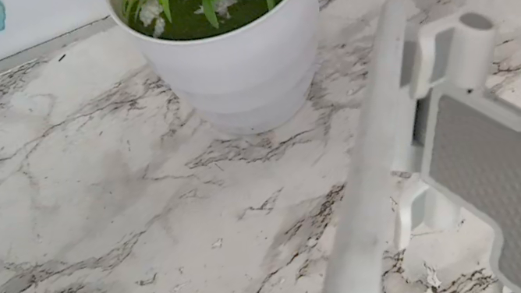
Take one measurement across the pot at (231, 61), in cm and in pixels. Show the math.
Actual size ≈ 10.5 cm
Edges: (143, 54), (317, 43)
Apparent size = √((317 - 143)² + (54 - 43)²) = 174 px
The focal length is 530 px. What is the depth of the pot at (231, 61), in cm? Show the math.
Depth = focal length · actual size / apparent size = 530 · 10.5 / 174 = 32.0 cm
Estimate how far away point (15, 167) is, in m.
0.39
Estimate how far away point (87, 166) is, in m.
0.39
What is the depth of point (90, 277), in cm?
33.9
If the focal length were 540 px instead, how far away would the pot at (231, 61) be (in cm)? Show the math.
Depth = focal length · actual size / apparent size = 540 · 10.5 / 174 = 32.6 cm
